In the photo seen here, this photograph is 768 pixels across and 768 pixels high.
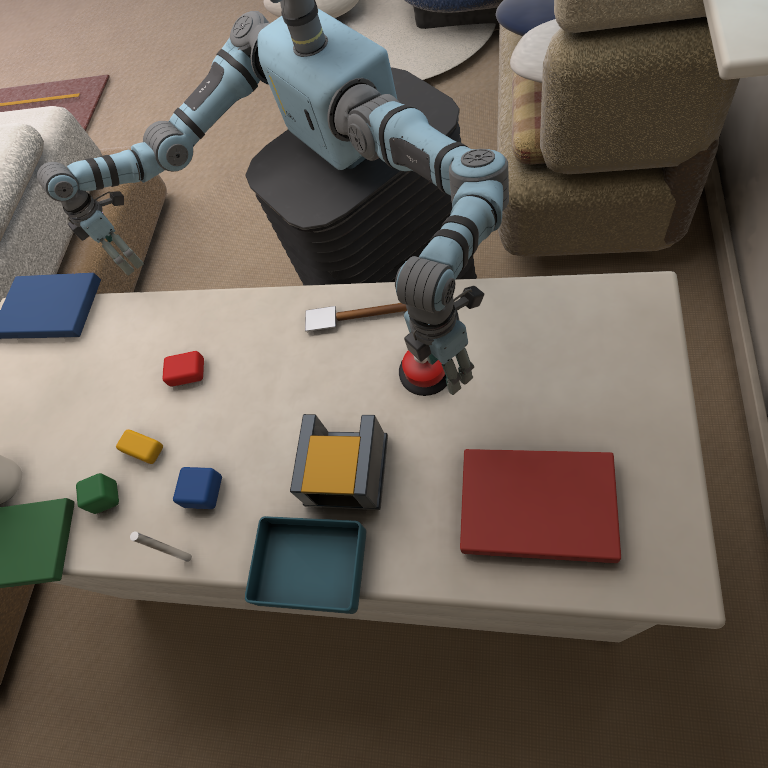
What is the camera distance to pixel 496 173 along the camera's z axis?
2.813 ft

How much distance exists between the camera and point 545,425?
1.037 meters

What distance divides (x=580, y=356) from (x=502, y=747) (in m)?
1.064

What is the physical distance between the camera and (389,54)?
2740mm

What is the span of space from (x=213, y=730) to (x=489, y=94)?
2578mm

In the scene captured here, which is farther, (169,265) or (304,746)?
(169,265)

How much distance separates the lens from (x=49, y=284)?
1.400 metres

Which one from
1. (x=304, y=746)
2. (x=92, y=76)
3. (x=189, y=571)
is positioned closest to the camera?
(x=189, y=571)

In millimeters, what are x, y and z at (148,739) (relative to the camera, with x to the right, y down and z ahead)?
(-666, 1005, 1692)

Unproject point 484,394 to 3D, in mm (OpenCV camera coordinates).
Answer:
(182, 19, 1087)

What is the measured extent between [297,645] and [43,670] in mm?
817

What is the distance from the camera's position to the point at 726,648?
1.515m

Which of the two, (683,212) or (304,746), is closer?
(304,746)

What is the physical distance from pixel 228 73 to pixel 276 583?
1.030m

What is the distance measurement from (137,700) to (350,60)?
1775 mm

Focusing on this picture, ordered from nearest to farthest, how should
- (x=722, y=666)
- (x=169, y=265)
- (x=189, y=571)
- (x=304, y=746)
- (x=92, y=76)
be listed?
(x=189, y=571)
(x=722, y=666)
(x=304, y=746)
(x=169, y=265)
(x=92, y=76)

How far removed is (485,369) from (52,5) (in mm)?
4171

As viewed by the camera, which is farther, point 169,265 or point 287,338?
point 169,265

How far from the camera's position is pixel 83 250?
7.273 ft

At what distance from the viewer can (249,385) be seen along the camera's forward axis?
1.197 metres

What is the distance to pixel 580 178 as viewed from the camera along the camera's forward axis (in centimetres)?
176.5

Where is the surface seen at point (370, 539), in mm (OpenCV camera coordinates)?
(-23, 262, 1009)

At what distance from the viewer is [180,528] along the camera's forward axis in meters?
1.088
